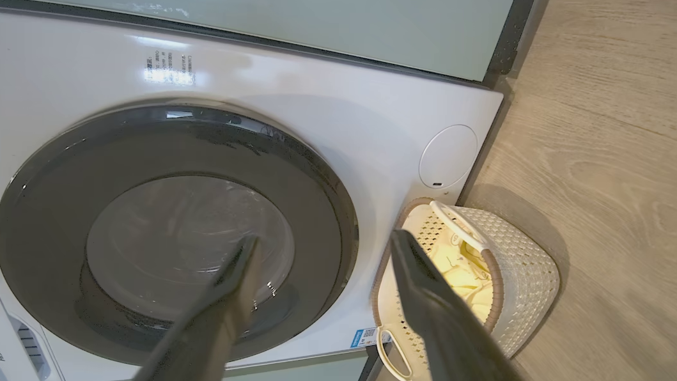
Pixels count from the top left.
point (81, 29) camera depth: 11 inches
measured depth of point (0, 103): 11 inches
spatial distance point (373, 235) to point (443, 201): 6 inches
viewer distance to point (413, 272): 3 inches
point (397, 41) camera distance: 16 inches
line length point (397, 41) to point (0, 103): 17 inches
